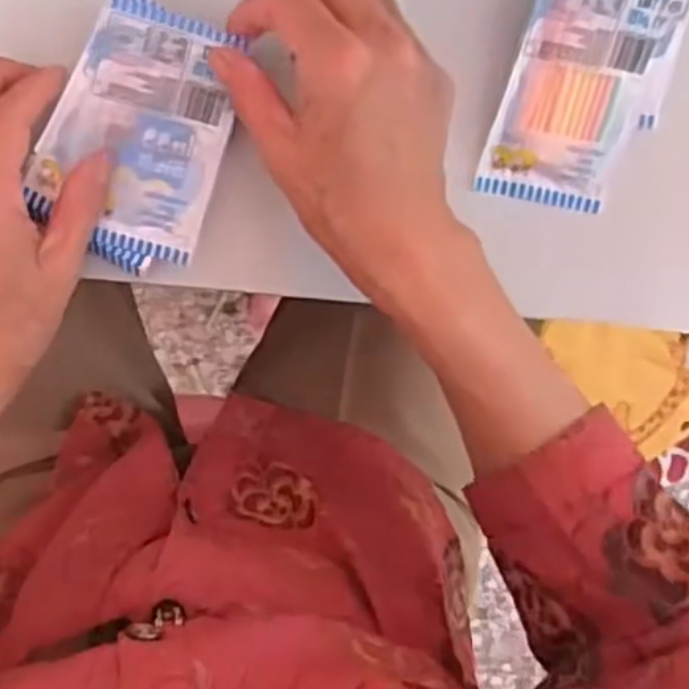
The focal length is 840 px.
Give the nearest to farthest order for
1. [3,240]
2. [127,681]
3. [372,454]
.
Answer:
[127,681] → [3,240] → [372,454]

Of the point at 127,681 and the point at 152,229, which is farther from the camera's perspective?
the point at 152,229

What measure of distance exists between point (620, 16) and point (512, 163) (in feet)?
0.239

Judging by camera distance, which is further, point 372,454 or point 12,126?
point 372,454

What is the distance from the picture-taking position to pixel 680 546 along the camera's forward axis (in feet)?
1.183

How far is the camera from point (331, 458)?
53.1 centimetres

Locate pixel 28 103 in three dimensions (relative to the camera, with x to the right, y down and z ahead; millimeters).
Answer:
(-134, -100, 343)

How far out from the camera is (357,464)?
20.79 inches

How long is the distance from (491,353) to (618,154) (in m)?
0.149

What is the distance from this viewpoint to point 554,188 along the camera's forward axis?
442 millimetres

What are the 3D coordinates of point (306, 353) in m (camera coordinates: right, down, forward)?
(-0.031, 0.008, 0.587)

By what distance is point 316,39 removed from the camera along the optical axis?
1.084ft

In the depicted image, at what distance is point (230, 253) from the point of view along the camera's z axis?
414 millimetres

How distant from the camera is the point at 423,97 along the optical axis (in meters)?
0.349

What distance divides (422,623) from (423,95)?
251mm

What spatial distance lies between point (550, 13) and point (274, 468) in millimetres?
266

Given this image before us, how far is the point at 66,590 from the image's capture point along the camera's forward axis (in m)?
0.389

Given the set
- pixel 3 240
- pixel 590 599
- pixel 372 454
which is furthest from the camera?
pixel 372 454

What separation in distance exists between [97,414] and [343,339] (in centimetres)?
17.0

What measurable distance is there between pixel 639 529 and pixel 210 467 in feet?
0.749

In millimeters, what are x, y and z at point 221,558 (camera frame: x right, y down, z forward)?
(-60, 103, 388)

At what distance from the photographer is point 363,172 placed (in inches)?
13.35

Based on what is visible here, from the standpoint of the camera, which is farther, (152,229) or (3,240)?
(152,229)
